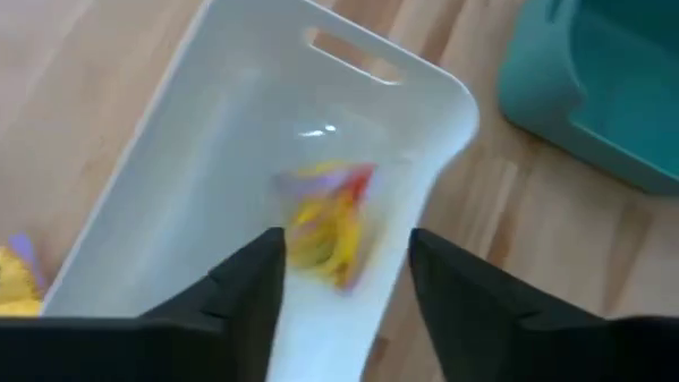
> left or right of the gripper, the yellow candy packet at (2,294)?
Pretty sure it's left.
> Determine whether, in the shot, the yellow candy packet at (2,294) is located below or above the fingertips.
The yellow candy packet at (2,294) appears below the fingertips in the shot.
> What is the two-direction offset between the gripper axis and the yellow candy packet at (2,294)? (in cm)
It's 18.1cm to the left and 6.8cm down.
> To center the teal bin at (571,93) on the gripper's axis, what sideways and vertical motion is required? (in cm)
Move 12.9cm to the right and 3.3cm up.
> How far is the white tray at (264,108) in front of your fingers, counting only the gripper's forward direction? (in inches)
I'd say 5.7in.
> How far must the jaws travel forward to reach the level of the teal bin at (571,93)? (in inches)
The teal bin at (571,93): 4.3in.
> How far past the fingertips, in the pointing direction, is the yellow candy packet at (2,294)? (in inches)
Something like 2.6in.
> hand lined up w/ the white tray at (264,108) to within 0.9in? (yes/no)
no
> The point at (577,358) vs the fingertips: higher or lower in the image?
In the image, the point at (577,358) appears lower than the fingertips.
